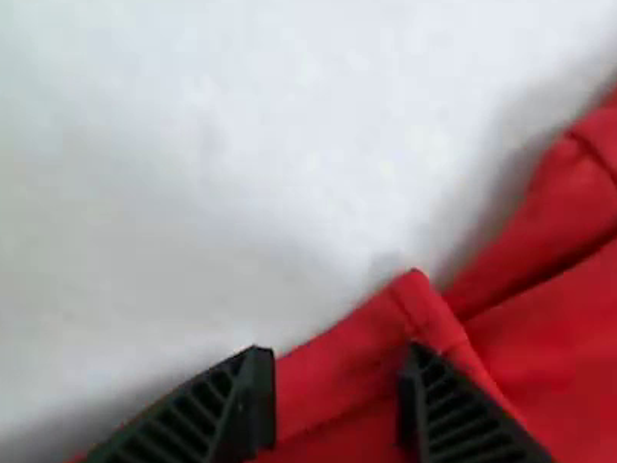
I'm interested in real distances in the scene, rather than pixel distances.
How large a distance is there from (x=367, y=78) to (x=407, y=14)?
0.043ft

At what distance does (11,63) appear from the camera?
12.6cm

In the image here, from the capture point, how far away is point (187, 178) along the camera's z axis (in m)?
0.13

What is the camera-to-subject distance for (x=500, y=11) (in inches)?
5.02

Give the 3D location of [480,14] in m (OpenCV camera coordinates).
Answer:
(0.031, -0.039, 0.127)

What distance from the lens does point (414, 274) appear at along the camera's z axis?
13.5 centimetres

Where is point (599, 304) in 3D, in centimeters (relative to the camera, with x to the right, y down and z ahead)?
(5.4, 1.4, 12.8)

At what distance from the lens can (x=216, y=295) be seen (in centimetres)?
13.7

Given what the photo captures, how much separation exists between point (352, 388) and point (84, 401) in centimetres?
5.6

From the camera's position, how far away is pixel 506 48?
0.13 m

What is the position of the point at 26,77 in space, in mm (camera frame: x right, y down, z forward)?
(-51, -28, 127)

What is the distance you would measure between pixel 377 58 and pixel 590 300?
5.9 centimetres

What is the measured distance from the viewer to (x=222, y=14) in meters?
0.12

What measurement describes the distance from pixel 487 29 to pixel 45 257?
0.308 feet

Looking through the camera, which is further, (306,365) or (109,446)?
(306,365)

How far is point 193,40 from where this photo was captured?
126mm

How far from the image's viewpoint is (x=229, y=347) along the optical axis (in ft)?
0.46

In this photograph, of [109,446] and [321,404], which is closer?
[109,446]

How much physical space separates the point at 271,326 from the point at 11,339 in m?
0.05

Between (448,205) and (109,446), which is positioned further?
(448,205)

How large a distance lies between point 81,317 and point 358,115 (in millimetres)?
68
